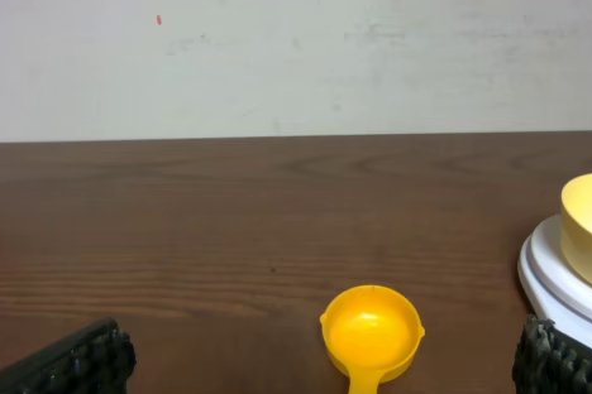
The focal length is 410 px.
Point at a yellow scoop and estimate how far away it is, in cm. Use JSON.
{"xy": [372, 330], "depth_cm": 29.0}
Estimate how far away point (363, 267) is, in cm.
36.9
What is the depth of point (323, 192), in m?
0.475
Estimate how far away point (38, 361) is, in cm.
7.0
